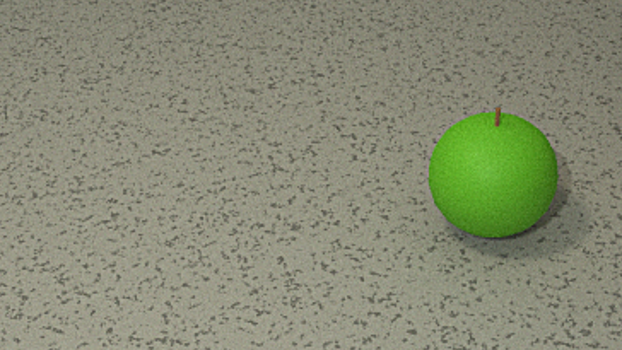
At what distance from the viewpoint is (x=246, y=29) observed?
0.742m

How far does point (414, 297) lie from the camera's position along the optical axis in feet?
1.663

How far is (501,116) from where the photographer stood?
52.5 centimetres

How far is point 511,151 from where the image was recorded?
50.5cm
